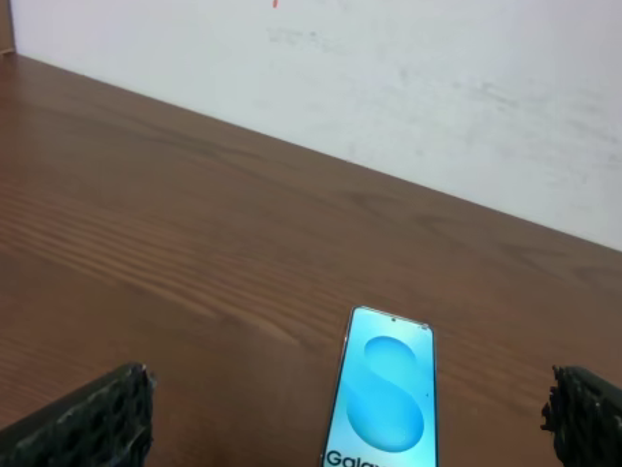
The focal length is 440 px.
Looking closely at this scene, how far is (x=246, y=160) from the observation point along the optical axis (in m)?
0.548

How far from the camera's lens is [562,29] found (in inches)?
19.14

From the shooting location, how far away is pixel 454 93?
1.794ft

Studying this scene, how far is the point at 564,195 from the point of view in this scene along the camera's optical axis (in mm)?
577

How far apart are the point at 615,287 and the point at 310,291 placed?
0.390 meters

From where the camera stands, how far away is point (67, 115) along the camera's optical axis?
0.536 meters

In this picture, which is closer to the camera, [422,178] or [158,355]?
[158,355]

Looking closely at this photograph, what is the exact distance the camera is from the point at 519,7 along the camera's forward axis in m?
0.487

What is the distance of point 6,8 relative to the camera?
62.6cm

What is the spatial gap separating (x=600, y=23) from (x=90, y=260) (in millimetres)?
573

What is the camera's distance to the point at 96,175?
44.5cm

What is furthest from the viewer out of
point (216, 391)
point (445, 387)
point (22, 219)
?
point (22, 219)

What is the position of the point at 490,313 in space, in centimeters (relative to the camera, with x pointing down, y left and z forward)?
(7.5, -16.9, 40.3)

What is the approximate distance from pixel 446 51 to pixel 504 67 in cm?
7.3

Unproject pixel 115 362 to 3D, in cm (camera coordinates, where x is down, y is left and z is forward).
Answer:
(7.8, 11.8, 27.8)

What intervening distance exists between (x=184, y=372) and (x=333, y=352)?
103 mm

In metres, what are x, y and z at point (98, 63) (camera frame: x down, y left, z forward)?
(-0.236, 0.292, 0.639)

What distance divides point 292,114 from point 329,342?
14.59 inches

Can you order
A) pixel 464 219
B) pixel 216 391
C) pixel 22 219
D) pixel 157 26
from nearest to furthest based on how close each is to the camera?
pixel 216 391
pixel 22 219
pixel 464 219
pixel 157 26

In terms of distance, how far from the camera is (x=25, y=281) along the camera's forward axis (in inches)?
12.41

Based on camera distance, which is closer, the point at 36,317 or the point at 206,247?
the point at 36,317

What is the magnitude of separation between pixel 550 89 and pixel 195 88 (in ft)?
1.519

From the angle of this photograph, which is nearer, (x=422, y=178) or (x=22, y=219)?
(x=22, y=219)
